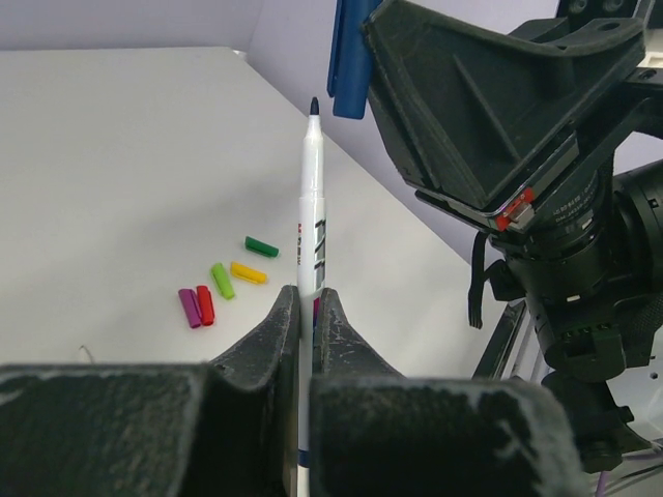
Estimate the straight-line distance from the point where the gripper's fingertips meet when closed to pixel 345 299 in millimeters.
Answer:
352

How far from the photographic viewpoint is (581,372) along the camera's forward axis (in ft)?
0.84

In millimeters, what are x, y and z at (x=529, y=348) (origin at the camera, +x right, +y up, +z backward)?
(300, -146, -605)

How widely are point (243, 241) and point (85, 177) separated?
18.3cm

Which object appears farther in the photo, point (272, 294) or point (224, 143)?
point (224, 143)

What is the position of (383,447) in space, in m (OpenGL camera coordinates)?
(0.004, -0.015, -0.030)

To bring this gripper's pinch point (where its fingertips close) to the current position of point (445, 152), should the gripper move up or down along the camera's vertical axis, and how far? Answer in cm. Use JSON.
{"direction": "up", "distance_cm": 5.4}

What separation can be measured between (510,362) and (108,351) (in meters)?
0.50

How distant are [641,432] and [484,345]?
23.5 centimetres

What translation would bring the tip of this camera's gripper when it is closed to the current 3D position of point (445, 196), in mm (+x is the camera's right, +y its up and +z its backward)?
(48, 42, -24)

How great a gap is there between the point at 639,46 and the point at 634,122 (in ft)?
0.09

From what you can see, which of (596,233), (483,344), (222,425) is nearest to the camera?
(222,425)

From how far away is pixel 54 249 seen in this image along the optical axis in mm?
370

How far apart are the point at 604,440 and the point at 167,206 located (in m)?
0.49

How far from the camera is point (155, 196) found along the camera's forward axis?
465 mm

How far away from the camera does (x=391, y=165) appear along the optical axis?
0.73m

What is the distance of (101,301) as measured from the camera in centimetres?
35.9

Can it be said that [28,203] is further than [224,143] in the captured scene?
No

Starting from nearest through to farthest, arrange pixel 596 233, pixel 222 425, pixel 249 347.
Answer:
pixel 222 425 → pixel 249 347 → pixel 596 233

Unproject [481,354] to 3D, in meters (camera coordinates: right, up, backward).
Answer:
(0.207, -0.142, -0.554)

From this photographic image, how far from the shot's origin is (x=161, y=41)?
668 millimetres

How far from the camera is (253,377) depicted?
72 mm

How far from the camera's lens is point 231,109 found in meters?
0.65

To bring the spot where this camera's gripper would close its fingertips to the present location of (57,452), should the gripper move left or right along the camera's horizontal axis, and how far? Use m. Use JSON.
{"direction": "left", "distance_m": 0.022}

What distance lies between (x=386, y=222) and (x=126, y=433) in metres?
0.63

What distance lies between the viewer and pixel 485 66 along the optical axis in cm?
14.1

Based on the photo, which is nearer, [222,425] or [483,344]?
[222,425]
